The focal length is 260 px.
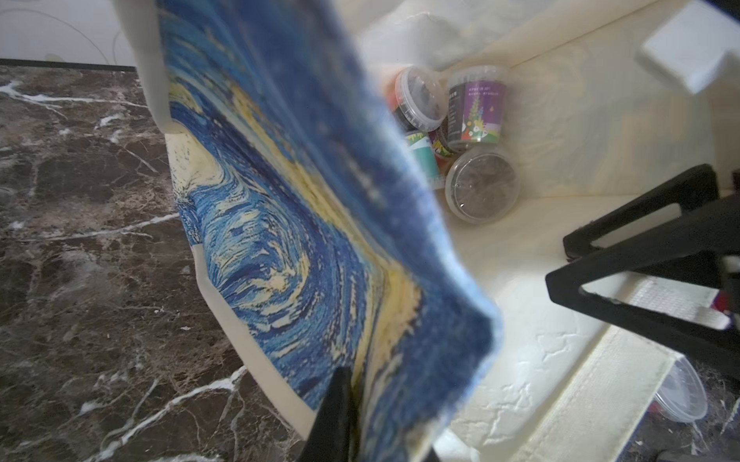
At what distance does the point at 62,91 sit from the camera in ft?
0.947

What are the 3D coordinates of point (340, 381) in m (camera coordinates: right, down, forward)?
(-0.009, 0.044, 0.082)

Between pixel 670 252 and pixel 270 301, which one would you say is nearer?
pixel 670 252

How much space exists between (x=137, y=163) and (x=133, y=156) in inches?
0.41

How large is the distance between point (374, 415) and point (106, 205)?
0.321 meters

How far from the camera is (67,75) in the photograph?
11.78 inches

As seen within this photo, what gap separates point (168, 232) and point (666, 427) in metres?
0.591

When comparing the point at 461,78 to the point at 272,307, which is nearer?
the point at 272,307

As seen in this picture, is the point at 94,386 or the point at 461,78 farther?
the point at 461,78

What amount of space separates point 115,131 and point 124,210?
0.101 m

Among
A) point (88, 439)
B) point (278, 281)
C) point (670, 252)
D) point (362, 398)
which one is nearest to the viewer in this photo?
point (362, 398)

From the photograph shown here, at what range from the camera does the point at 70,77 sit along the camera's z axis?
299 mm

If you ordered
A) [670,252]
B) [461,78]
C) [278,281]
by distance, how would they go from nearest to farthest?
[670,252] → [278,281] → [461,78]

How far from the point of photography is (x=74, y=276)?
21.7cm

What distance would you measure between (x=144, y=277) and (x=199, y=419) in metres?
0.124

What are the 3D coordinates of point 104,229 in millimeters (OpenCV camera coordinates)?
(-246, -1, 239)

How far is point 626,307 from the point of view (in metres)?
0.126

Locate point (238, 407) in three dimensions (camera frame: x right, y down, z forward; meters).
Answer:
(-0.106, 0.133, 0.209)

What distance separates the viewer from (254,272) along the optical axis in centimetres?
16.7

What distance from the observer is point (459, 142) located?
0.296 meters

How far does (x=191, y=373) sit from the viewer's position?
211 millimetres

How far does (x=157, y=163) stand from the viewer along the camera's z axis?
0.283 meters

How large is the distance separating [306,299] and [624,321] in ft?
0.500
